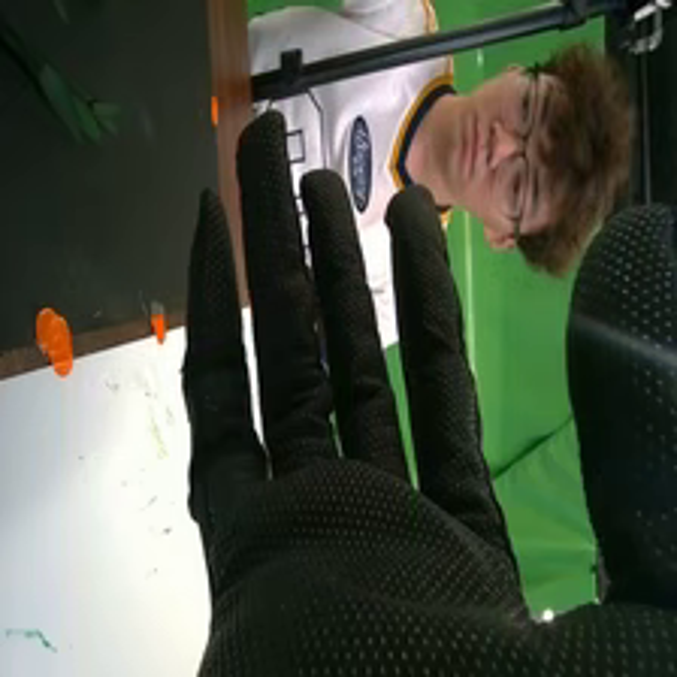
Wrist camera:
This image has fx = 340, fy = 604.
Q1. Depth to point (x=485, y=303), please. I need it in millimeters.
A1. Looks like 1337 millimeters.

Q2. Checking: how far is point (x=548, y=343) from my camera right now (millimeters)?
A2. Point (x=548, y=343) sits about 1324 millimeters away.

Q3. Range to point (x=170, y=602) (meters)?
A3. 0.243 meters from the camera.

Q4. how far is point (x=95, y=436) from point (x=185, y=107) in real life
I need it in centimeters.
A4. 18.3 centimeters

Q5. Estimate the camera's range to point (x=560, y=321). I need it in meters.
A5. The camera is 1.310 meters from point (x=560, y=321).

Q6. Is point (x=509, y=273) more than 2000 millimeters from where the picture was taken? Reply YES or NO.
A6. NO

